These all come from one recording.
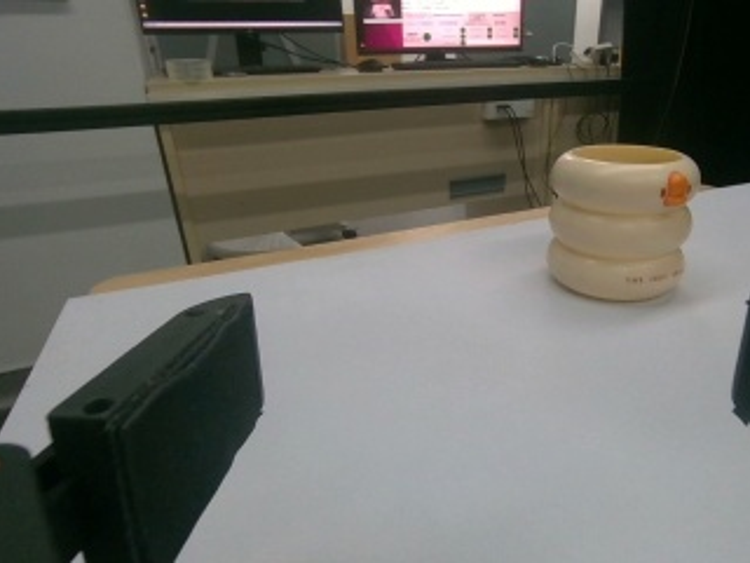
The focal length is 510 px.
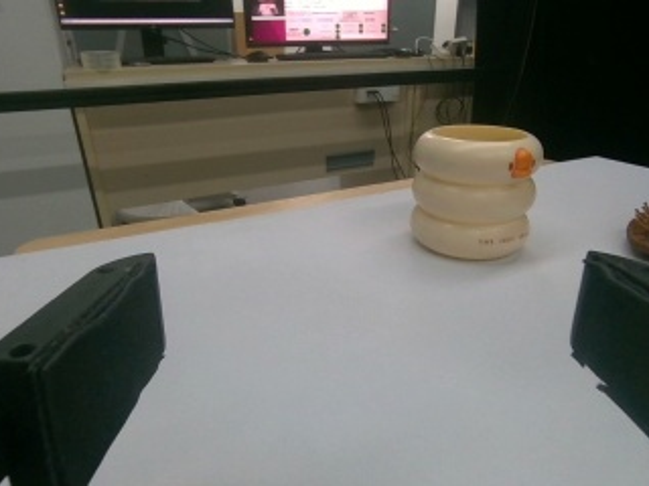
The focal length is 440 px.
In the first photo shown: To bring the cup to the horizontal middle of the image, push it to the left.
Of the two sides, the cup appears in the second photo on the right.
